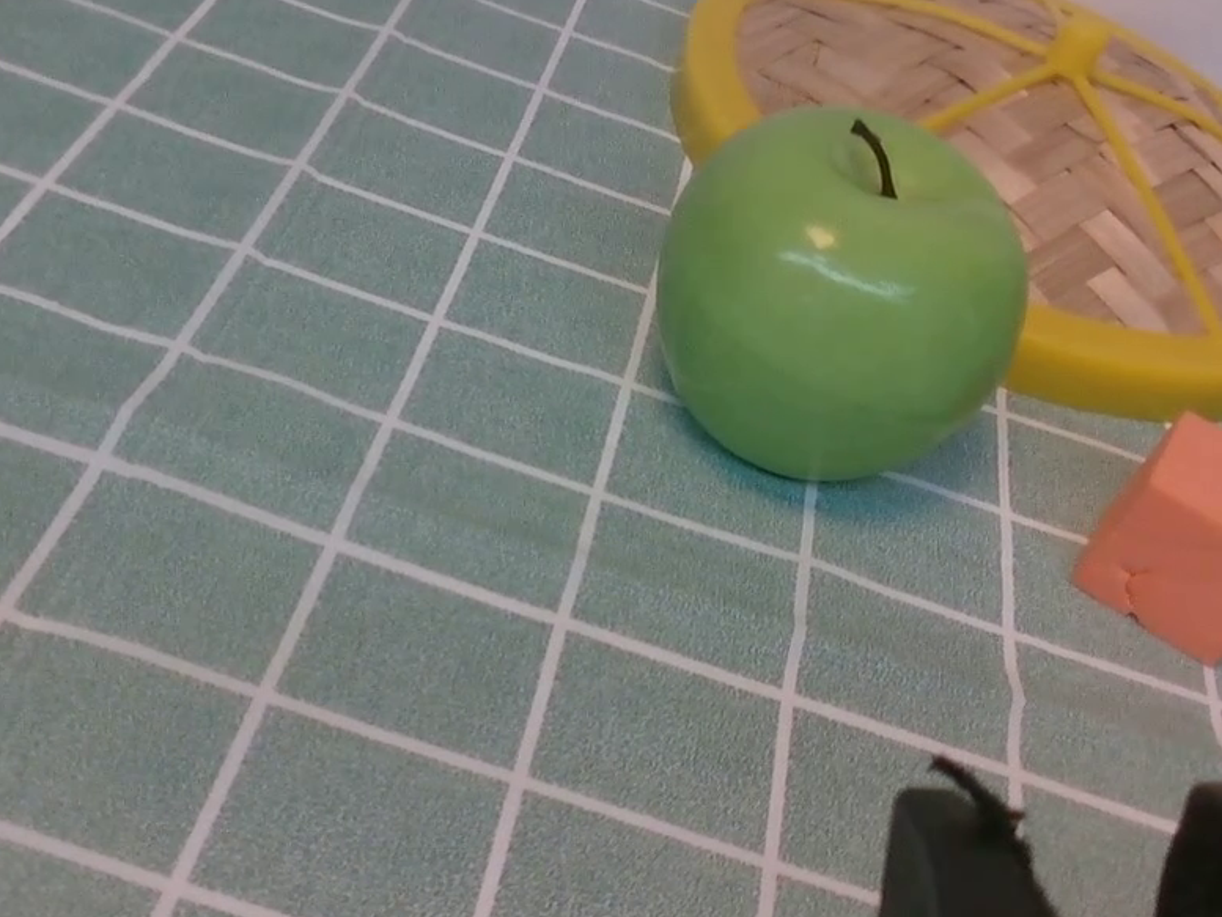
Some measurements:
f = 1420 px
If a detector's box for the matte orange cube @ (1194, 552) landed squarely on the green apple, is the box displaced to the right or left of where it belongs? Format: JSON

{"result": "left"}

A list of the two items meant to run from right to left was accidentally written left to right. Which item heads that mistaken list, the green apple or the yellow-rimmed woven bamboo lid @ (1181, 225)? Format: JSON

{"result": "the green apple"}

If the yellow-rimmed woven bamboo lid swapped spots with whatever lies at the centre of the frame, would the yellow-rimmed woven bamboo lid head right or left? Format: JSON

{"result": "left"}

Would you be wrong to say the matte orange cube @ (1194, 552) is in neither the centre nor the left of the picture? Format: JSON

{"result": "no"}

